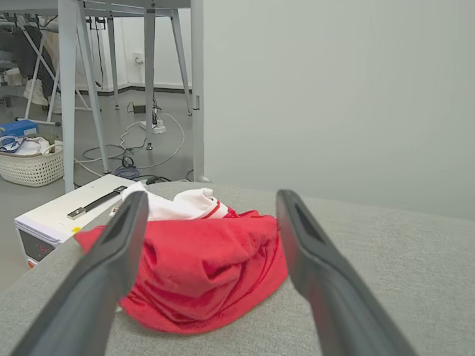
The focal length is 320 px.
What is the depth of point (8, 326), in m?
0.30
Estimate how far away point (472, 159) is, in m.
0.59
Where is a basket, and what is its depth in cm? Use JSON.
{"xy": [29, 170], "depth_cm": 132.0}
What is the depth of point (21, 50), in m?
2.21
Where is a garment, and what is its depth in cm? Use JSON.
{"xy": [212, 270], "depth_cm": 24.8}
